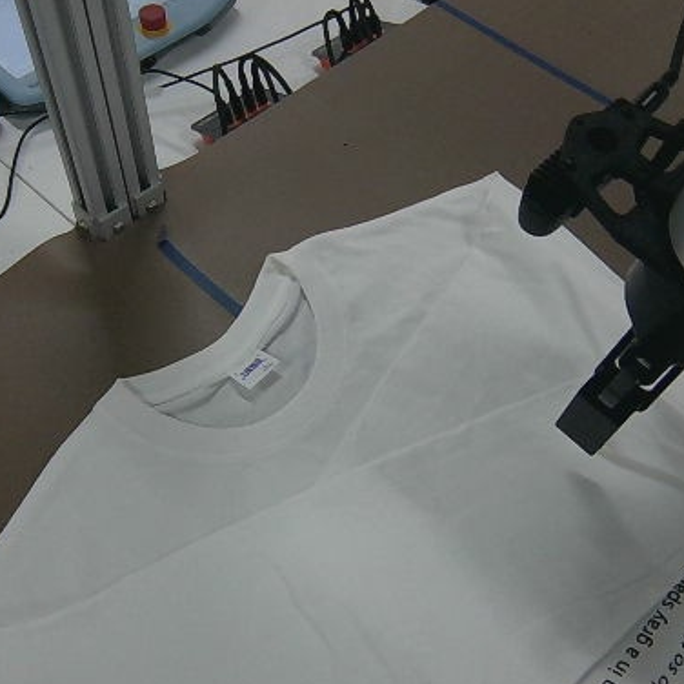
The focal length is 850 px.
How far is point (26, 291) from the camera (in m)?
0.623
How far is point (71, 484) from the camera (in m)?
0.537
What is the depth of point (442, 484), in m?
0.543
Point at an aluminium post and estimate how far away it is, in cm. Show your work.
Pixel: (84, 68)
Edges: (38, 83), (138, 55)
Size in pixels = √((138 - 38)² + (83 - 55)²) = 104 px
Physical size ≈ 6.7 cm
Distance = focal length · physical size / size in pixels = 850 · 6.7 / 104 = 54.8 cm
